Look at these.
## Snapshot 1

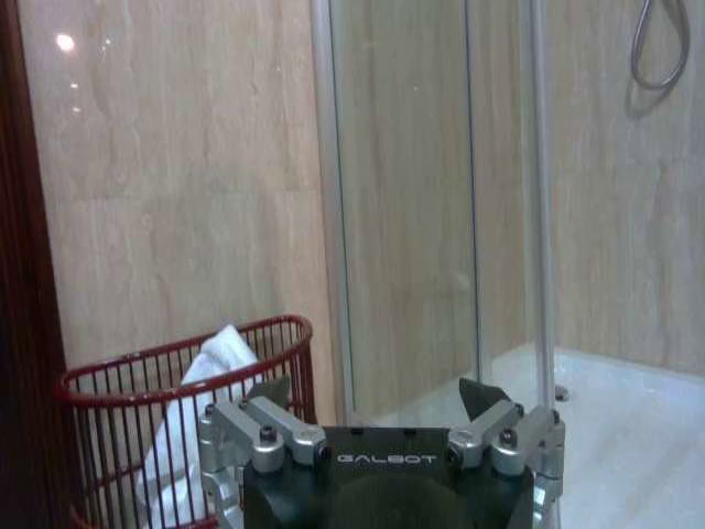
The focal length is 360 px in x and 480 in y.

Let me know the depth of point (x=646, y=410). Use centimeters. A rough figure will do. ~98 centimeters
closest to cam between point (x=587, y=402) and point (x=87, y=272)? Point (x=87, y=272)
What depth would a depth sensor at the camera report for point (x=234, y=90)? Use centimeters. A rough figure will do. ~72 centimeters
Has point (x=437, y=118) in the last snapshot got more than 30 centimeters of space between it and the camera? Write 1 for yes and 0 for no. 1
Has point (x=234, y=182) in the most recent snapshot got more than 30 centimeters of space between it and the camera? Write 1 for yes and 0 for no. 1
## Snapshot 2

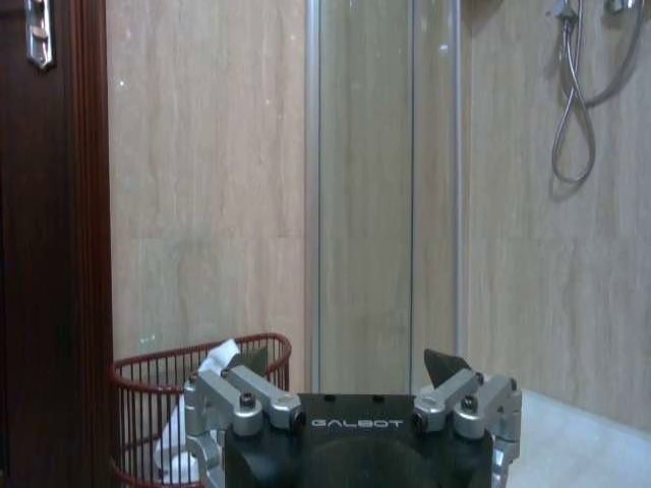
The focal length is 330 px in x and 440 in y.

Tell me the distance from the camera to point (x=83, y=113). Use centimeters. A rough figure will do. ~69 centimeters
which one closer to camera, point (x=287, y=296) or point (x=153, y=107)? Point (x=153, y=107)
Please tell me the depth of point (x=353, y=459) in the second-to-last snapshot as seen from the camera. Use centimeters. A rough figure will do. ~14 centimeters
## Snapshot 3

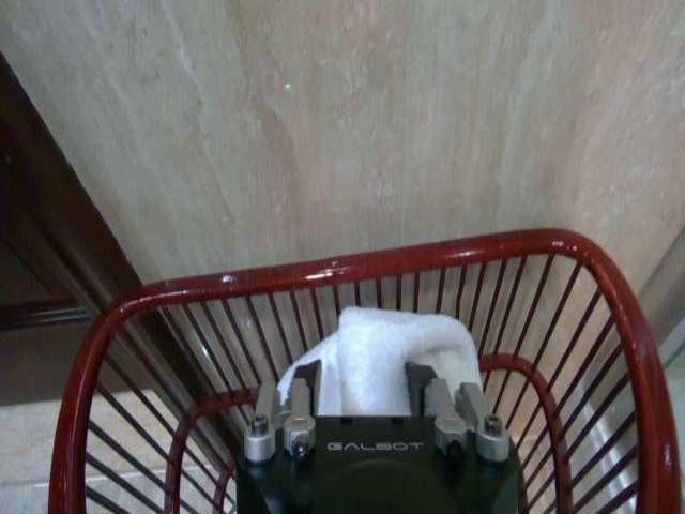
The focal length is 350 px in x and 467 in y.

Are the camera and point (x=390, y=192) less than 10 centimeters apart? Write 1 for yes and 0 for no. 0
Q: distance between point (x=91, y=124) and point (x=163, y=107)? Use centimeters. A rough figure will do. ~5 centimeters
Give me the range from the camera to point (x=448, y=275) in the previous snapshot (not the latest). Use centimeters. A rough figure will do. ~67 centimeters
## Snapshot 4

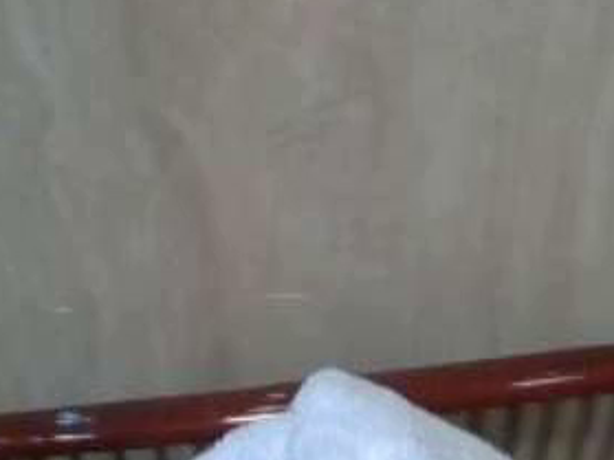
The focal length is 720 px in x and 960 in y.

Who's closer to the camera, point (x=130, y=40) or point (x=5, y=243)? Point (x=130, y=40)
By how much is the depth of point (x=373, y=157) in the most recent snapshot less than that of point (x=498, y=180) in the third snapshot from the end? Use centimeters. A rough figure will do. 112 centimeters
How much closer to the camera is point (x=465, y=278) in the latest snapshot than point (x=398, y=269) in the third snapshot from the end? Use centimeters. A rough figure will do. 45 centimeters
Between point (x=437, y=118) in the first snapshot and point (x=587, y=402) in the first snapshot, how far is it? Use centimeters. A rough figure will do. ~85 centimeters
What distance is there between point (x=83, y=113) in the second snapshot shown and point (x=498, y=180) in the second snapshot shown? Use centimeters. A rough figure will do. ~141 centimeters
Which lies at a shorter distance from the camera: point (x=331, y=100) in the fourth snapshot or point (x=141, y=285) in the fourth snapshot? Point (x=331, y=100) in the fourth snapshot
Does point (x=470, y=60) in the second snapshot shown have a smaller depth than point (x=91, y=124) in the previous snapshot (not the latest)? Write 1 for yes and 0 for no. 0
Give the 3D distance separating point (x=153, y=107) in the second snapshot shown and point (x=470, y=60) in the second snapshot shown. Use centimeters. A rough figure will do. ~131 centimeters
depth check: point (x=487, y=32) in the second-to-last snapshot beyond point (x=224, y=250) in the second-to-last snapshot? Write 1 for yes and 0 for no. 0
